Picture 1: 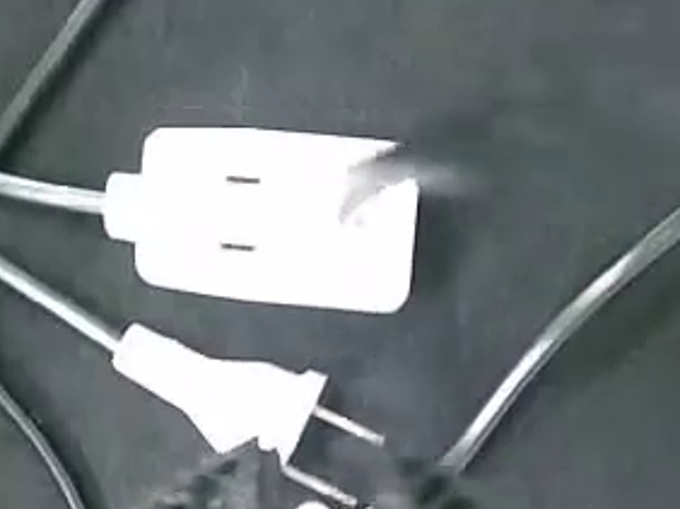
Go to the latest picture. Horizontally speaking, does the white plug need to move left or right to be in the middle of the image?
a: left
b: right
b

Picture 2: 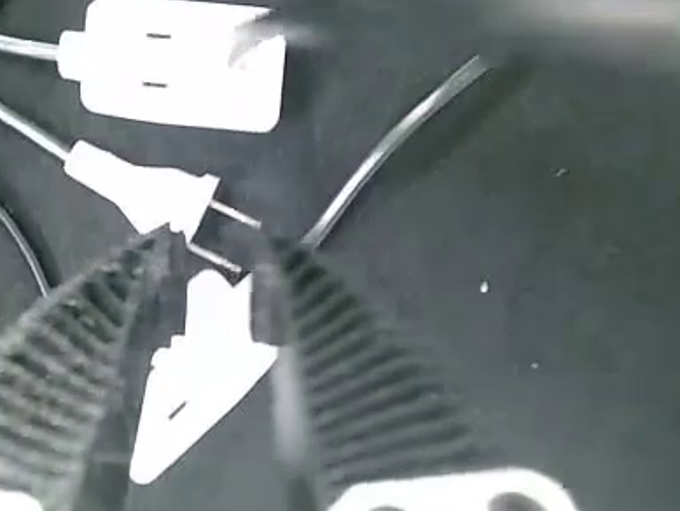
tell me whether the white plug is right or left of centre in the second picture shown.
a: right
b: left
b

